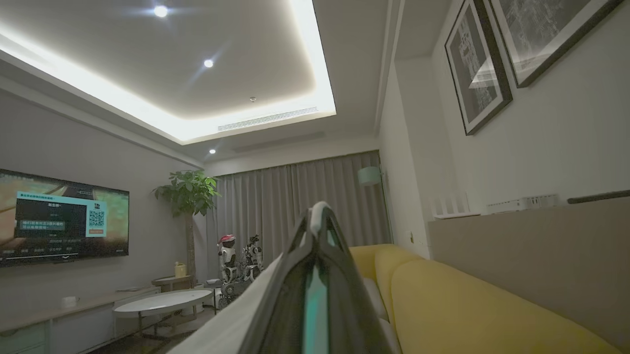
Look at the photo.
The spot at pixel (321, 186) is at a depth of 395 centimeters.
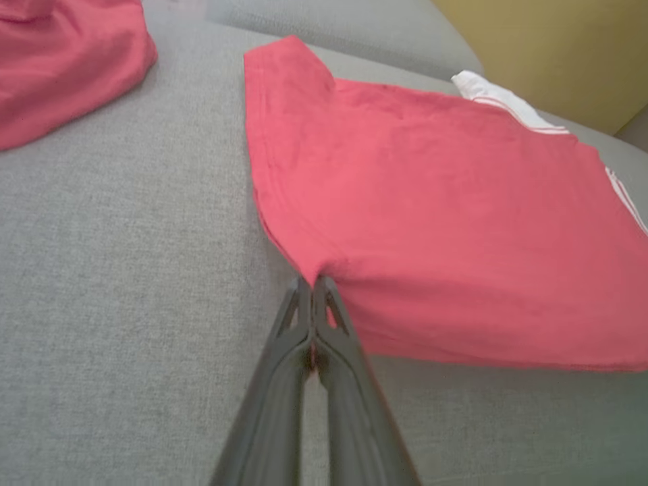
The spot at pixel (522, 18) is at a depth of 69 centimeters.
